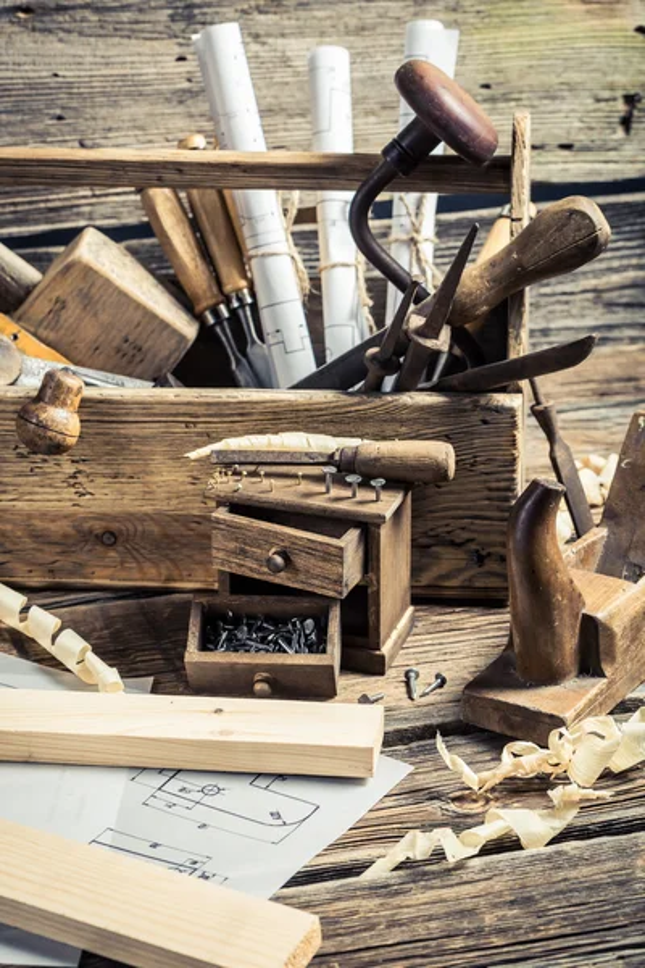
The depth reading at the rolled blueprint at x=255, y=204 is 1.56 m.
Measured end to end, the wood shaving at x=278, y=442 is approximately 0.13 m.
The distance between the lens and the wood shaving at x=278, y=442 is 1.33 m.
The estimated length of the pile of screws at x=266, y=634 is 0.08 m.
